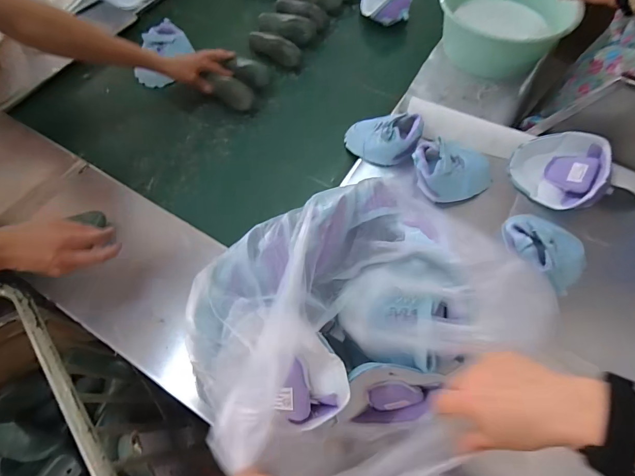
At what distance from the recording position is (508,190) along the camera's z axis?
730mm

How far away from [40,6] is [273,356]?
0.732 metres

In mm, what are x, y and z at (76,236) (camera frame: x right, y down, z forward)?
(-355, -2, 537)

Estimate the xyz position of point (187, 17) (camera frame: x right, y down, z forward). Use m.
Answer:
(-0.381, -0.644, 1.057)

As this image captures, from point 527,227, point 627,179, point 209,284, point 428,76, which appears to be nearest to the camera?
point 209,284

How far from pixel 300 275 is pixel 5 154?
0.769m

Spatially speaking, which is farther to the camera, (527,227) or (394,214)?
(527,227)

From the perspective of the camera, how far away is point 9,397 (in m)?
0.789

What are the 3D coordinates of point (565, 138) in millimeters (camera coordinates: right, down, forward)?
(480, -194, 700)

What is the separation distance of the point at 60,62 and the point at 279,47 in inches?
22.00

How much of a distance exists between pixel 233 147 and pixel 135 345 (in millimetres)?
454

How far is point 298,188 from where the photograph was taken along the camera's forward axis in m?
0.765

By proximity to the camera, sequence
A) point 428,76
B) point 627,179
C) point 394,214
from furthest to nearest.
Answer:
point 428,76, point 627,179, point 394,214

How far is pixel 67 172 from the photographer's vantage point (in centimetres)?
75.2

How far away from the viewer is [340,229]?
47.5cm

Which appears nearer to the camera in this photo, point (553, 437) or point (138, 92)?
point (553, 437)

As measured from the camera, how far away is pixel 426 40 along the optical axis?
0.956 metres

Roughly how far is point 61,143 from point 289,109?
0.513 metres

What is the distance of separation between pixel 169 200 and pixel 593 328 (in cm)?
82.2

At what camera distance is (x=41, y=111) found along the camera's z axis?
0.855m

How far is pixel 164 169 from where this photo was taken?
789 millimetres

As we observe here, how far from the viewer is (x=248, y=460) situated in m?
0.339

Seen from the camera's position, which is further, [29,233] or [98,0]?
[98,0]
